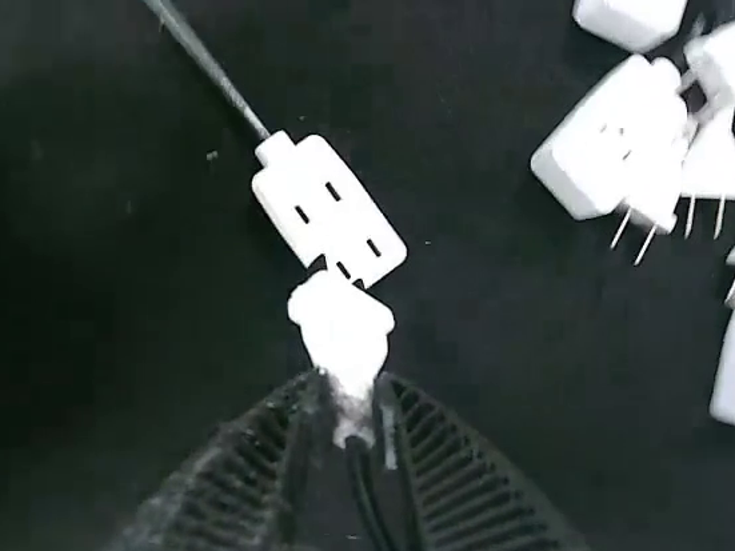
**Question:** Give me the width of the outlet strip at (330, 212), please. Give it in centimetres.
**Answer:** 3.0 centimetres.

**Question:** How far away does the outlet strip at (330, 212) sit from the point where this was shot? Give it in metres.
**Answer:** 0.191 metres.

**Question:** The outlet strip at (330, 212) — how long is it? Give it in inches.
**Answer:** 2.2 inches.

